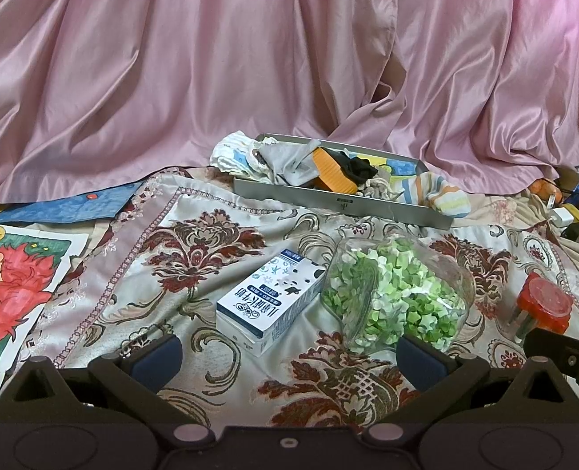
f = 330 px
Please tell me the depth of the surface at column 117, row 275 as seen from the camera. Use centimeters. Around 31.0 centimeters
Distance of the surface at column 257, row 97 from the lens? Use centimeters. Around 67.8 centimeters
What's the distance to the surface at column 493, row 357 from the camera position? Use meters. Around 0.288 meters
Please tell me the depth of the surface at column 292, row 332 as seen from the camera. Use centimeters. Around 29.1 centimeters
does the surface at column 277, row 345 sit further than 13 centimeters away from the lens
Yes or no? Yes
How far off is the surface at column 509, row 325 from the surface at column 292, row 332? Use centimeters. Around 27.1 centimeters
